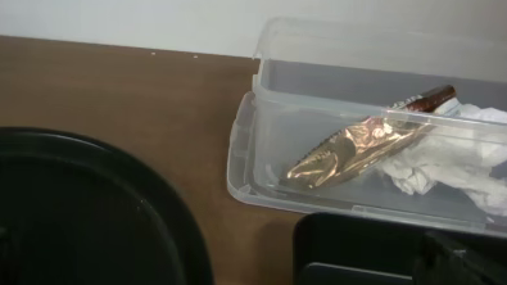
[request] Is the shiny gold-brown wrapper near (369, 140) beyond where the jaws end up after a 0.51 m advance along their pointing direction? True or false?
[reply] False
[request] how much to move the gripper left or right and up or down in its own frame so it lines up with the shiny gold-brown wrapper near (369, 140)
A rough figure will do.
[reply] To line the gripper up with the shiny gold-brown wrapper near (369, 140) in its own frame, it should move 13 cm to the right and 11 cm down.
